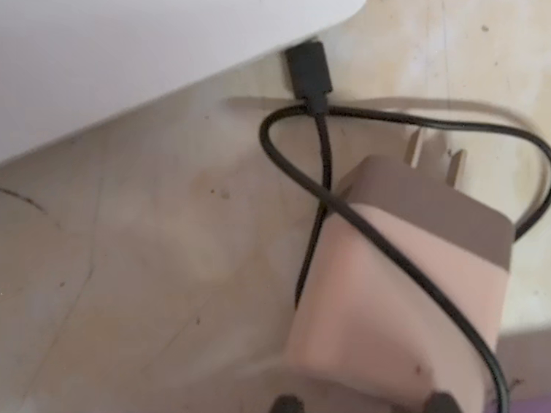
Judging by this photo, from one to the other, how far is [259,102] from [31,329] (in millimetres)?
71

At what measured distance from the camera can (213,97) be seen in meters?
0.122

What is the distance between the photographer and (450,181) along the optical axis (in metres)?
0.127

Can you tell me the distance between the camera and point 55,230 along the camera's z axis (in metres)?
0.123

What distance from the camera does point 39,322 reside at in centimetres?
12.6

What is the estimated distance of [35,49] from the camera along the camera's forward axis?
10.5 centimetres

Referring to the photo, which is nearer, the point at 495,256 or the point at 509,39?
the point at 495,256

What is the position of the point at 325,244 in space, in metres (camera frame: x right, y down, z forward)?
(0.011, 0.007, 0.104)

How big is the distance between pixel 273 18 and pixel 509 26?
0.069 metres

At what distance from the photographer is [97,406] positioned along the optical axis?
0.423 feet

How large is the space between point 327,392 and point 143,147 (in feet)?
0.243

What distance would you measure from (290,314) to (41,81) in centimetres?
7.5

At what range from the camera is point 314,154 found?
4.94 inches

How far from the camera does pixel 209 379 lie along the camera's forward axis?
13.0cm

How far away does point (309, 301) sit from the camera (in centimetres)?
10.1

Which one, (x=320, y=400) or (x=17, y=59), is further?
(x=320, y=400)

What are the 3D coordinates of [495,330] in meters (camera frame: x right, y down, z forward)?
(0.046, 0.024, 0.099)

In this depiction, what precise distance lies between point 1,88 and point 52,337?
0.054 metres

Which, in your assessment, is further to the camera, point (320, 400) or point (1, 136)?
point (320, 400)

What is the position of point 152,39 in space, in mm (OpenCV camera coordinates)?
(-25, -34, 106)
